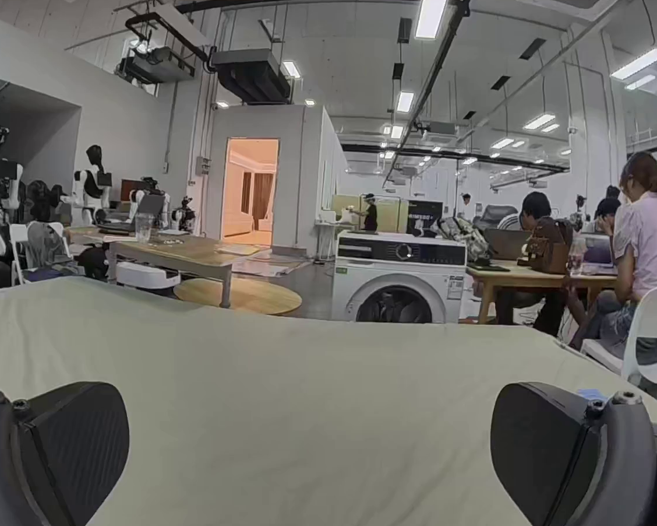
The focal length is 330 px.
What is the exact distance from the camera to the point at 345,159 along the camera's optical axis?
25.696ft

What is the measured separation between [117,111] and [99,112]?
1.434 feet

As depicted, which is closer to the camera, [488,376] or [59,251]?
[488,376]

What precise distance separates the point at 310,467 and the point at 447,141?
348.87 inches

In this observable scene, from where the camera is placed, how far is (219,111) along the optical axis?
19.964 ft

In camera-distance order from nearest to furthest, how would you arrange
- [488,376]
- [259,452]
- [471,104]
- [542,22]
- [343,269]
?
[259,452]
[488,376]
[343,269]
[542,22]
[471,104]

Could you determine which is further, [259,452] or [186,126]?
[186,126]

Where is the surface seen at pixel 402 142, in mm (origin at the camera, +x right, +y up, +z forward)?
(1874, 2962, 7771)

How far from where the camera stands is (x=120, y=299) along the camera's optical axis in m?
1.05

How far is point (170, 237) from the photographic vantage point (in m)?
1.62

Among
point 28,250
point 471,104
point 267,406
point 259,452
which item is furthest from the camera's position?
point 471,104

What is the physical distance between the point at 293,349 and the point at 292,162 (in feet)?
19.05

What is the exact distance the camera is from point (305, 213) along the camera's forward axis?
6.36m

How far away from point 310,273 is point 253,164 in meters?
2.76

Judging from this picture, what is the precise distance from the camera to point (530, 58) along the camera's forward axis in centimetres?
598.1

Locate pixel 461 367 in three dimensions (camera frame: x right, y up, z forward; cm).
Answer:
(34.0, -27.2, 78.8)

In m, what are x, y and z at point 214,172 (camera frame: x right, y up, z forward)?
(-2.318, 1.798, 6.259)

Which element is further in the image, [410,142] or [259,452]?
[410,142]

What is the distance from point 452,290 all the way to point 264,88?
17.917 feet

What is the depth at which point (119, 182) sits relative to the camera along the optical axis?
4.73 m

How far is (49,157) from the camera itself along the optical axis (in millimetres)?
3762

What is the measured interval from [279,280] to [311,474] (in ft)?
13.22

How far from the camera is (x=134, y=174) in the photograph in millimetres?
5075
